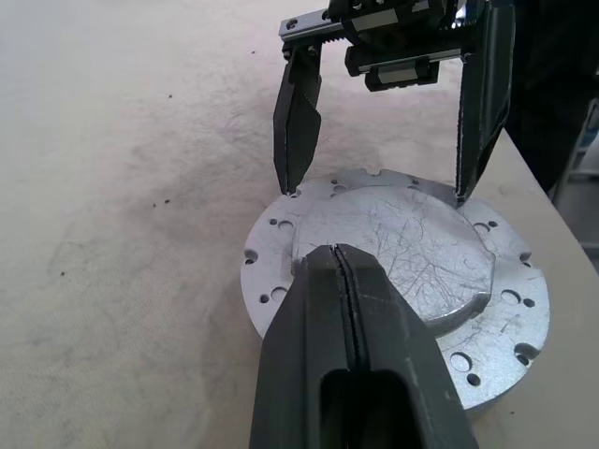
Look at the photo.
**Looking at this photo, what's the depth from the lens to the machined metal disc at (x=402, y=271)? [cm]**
11.3 centimetres

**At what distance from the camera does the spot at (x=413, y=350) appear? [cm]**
6.1 centimetres

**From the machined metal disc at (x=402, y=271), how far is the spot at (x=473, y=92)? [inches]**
2.8 inches

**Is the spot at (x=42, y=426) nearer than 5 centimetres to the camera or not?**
no

